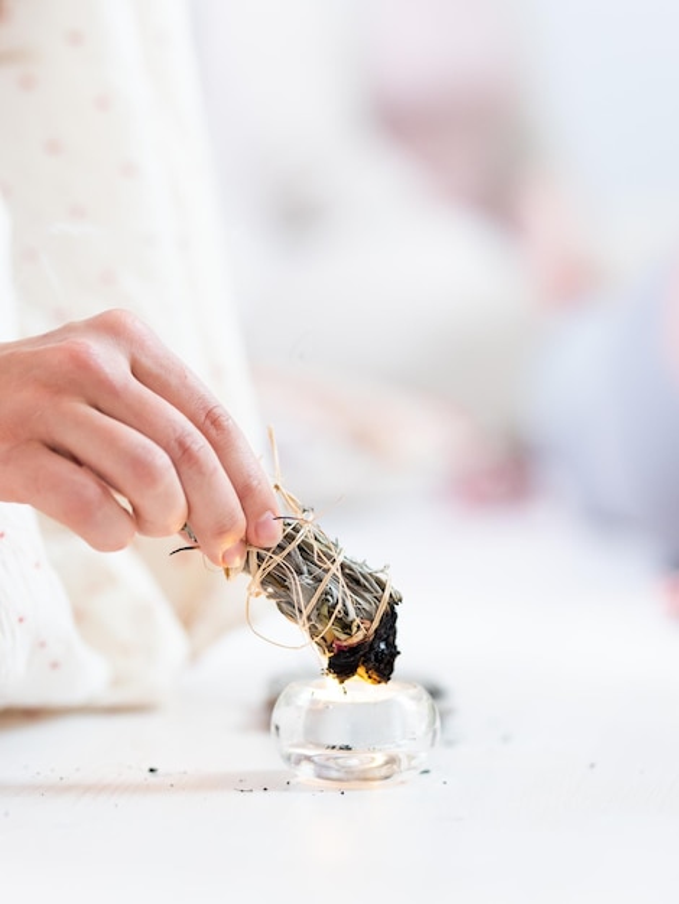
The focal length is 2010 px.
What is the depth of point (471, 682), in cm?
94.9
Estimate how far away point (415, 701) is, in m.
0.79
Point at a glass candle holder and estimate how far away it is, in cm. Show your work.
Pixel: (354, 729)
Edge pixels: (272, 728), (438, 729)
Apparent size = √((438 - 272)² + (729 - 728)²) = 166 px
Real size ≈ 6.5 cm
Depth = focal length · real size / apparent size = 2010 · 6.5 / 166 = 78.7 cm
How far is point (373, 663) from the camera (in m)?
0.79
